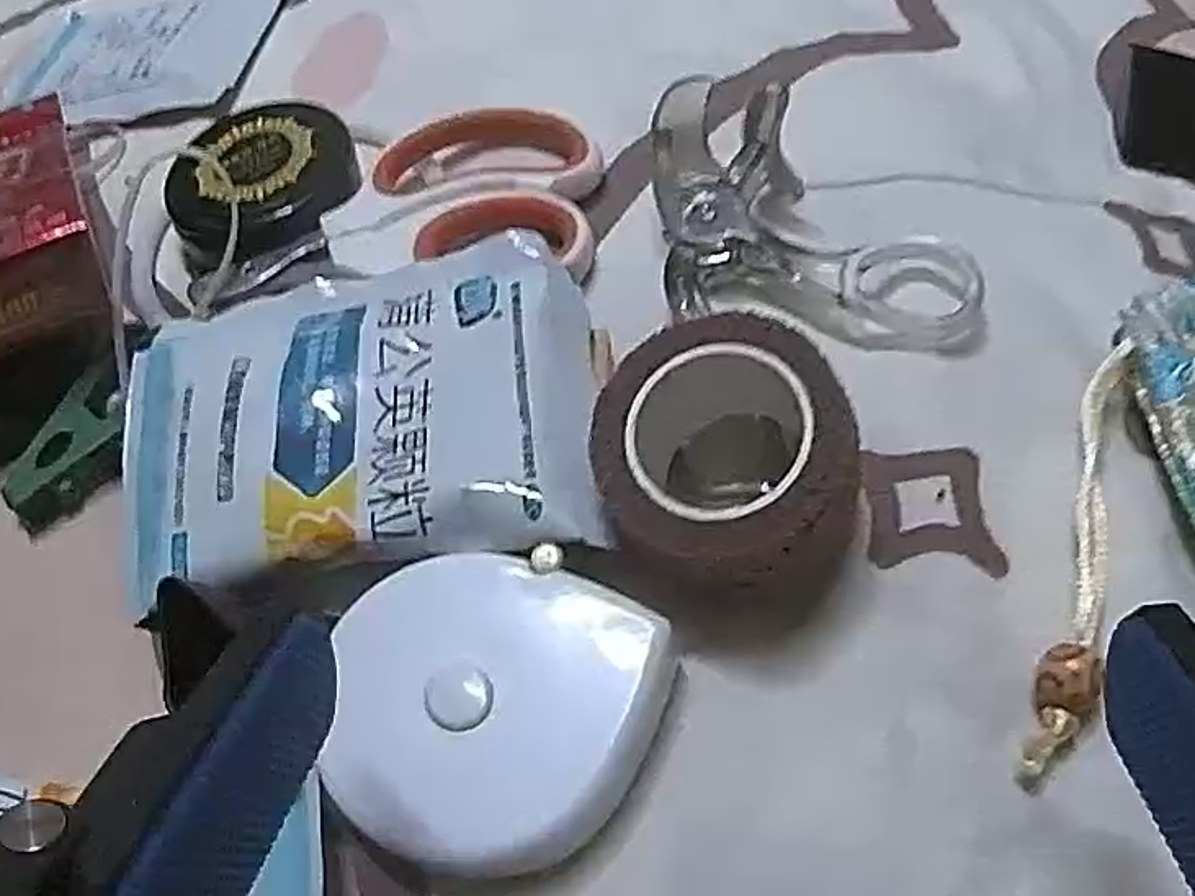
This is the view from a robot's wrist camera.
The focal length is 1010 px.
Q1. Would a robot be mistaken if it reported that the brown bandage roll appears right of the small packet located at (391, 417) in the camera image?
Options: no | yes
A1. no

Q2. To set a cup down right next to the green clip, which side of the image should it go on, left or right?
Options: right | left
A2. left

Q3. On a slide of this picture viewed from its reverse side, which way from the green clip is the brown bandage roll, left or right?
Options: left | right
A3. left

